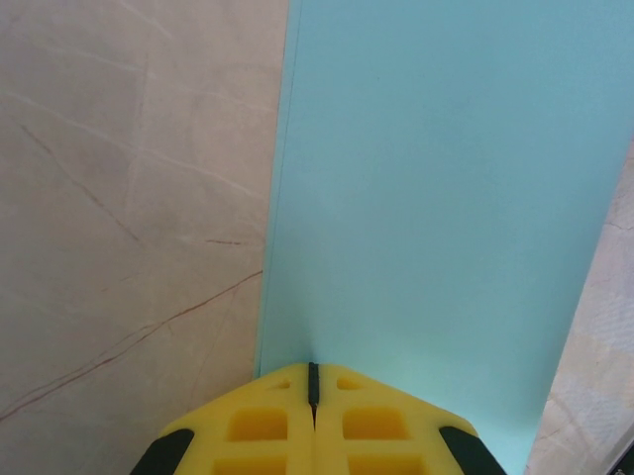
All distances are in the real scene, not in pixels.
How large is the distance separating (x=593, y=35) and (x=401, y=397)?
0.14 metres

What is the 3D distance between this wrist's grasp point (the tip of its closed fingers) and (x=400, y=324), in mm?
30

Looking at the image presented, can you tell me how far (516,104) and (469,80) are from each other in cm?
2.5

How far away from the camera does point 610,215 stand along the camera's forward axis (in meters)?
0.18

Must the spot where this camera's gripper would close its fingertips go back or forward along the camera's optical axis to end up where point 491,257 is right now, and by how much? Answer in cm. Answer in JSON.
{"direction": "forward", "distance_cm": 3.3}

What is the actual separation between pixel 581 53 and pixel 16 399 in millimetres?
175

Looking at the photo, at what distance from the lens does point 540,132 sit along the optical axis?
12.4 cm

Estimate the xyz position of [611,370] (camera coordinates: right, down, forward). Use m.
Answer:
(0.191, 0.084, 0.244)

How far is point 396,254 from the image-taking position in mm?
99

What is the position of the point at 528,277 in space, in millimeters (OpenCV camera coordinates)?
(82, 15, 146)

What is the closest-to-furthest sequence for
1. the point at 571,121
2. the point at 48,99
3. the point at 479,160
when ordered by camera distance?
the point at 48,99
the point at 479,160
the point at 571,121

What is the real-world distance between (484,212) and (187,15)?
0.312ft

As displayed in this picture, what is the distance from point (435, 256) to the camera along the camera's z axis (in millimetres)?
108

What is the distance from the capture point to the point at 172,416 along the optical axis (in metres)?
0.08

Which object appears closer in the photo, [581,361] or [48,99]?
[48,99]

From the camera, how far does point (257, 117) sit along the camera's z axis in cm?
7.0

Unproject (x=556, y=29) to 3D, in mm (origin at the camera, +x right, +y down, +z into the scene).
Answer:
(74, -64, 117)

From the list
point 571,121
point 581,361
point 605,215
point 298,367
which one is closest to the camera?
point 298,367

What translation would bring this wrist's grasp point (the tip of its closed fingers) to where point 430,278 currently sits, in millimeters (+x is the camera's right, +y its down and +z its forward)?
(33, -24, 17)

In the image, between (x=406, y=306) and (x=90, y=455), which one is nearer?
(x=90, y=455)

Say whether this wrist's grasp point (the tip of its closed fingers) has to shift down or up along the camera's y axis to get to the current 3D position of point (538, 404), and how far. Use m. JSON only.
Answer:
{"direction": "down", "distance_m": 0.046}

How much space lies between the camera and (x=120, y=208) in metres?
0.06

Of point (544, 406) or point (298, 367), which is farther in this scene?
point (544, 406)

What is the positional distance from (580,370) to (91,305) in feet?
0.80

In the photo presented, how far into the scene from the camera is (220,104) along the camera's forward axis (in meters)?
0.07

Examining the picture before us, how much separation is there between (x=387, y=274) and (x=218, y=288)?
45 mm

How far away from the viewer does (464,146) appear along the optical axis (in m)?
0.10
